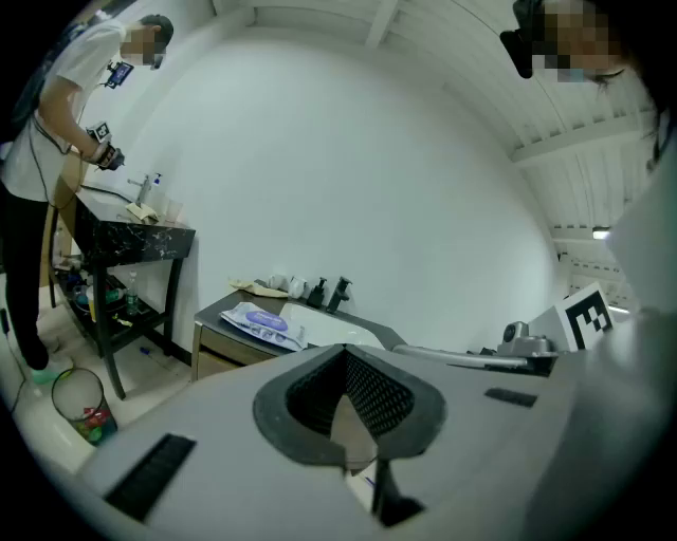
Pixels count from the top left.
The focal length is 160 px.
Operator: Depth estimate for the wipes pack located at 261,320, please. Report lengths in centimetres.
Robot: roughly 36.7 centimetres
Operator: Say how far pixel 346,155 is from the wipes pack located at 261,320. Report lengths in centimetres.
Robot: roughly 84.8 centimetres
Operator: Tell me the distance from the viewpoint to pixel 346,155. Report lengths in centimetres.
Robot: roughly 74.1 centimetres
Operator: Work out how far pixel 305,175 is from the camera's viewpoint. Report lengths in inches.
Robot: roughly 28.4 inches
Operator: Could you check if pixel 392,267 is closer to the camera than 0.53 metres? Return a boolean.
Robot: false
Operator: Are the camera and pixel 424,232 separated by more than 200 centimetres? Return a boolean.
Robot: false
